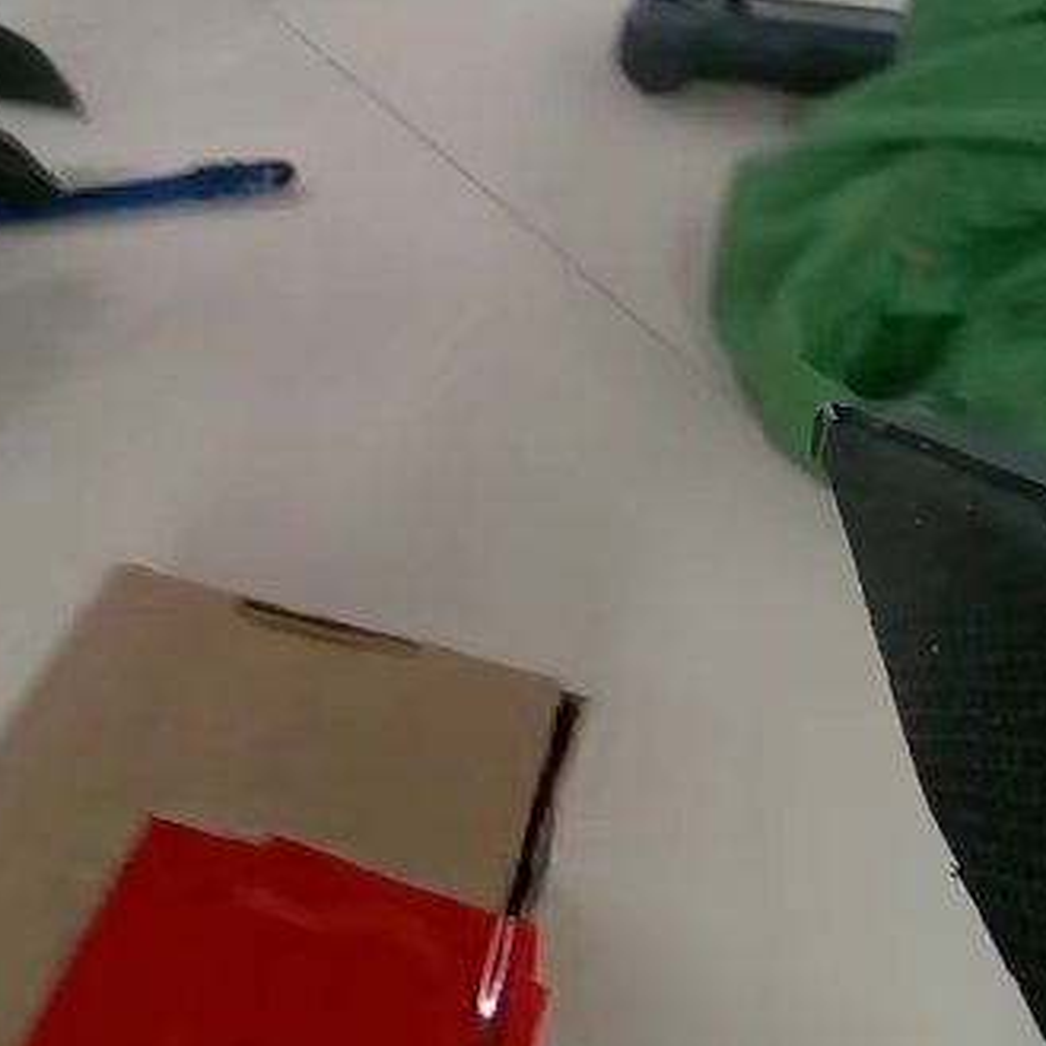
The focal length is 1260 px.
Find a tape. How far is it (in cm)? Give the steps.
Position in the image: (278, 987)
Edges: (71, 955), (535, 1031)
Apparent span = √((535 - 71)² + (1031 - 955)²) = 470 px
Physical span ≈ 6.9 cm
Distance from the camera = focal length · physical span / apparent span = 1260 · 6.9 / 470 = 18.5 cm
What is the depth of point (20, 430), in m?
0.370
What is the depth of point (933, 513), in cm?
8.6
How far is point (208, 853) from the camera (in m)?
0.199
